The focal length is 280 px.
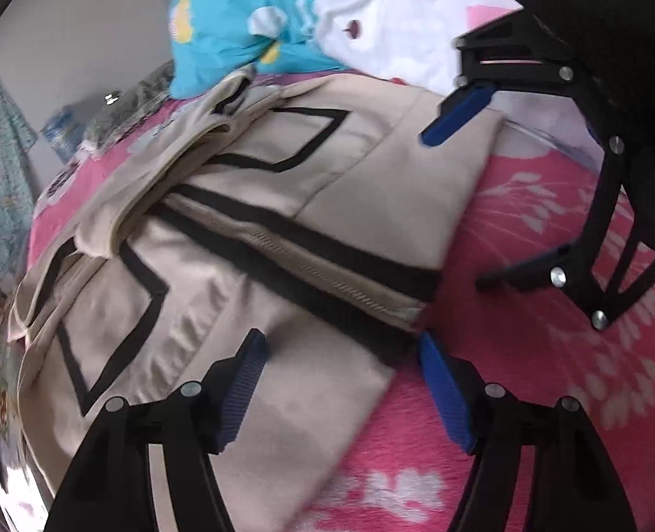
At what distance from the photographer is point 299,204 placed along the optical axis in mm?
172

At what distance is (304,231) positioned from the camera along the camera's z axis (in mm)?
157

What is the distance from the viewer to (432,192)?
0.540 ft

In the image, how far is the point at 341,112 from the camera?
24.8 centimetres

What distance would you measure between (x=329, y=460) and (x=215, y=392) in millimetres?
61

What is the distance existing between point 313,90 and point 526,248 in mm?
296

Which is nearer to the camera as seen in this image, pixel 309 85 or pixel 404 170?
pixel 404 170

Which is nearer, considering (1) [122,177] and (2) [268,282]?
(2) [268,282]

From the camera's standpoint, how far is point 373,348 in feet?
0.381

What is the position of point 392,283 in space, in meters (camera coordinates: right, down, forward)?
(0.031, 0.008, 0.133)

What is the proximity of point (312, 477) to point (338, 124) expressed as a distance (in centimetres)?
25.9

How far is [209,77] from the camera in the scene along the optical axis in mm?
432

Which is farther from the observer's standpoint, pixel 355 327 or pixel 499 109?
pixel 499 109

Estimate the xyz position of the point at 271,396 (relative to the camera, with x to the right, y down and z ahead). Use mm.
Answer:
(-25, 57, 112)

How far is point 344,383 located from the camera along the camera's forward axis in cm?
11.1

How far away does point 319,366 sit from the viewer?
116 millimetres

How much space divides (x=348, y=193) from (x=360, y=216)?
0.071ft

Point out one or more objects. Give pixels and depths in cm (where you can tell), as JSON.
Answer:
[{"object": "grey wall", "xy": [86, 27]}, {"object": "pink floral blanket", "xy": [542, 347], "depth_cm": 10.7}, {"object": "beige jacket", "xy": [245, 214], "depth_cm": 17.5}]
